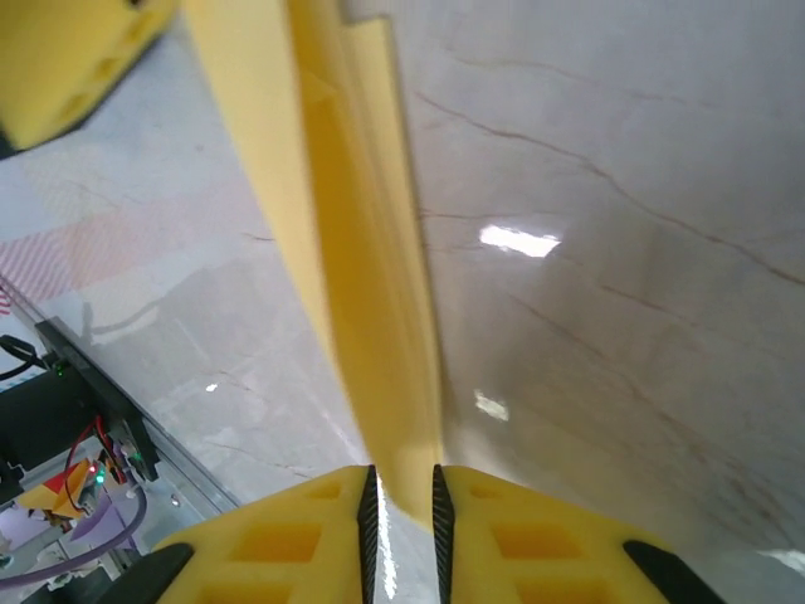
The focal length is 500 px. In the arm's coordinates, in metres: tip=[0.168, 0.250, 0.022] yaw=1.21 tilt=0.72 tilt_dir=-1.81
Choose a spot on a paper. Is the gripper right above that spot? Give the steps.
Paper: at (364, 276)
Spot straight below the gripper: (456, 439)
Error right in the picture ≈ -0.022 m
Error up in the picture ≈ 0.032 m
Picture right, in the arm's axes = (cos(yaw), sin(yaw)) = (cos(1.21), sin(1.21)) = (0.353, 0.936)
Picture up, in the arm's axes = (-sin(yaw), cos(yaw)) = (-0.936, 0.353)
Move = error right * picture right + error up * picture up = -0.022 * (0.353, 0.936) + 0.032 * (-0.936, 0.353) = (-0.038, -0.009) m
Goal = tip + move = (0.168, 0.250) + (-0.038, -0.009) = (0.130, 0.241) m
Length of the move = sqrt((-0.038)^2 + (-0.009)^2) = 0.039 m
Lined up (within 0.02 m)? 0.039 >= 0.02, so no
